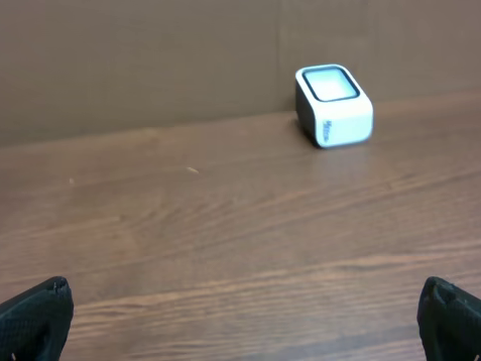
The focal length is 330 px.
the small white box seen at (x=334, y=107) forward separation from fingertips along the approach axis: 396 mm
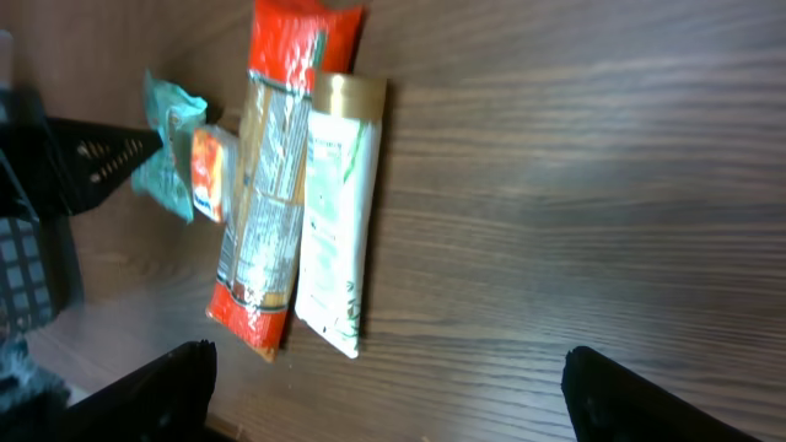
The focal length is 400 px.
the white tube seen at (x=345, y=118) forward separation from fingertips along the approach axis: 184 mm
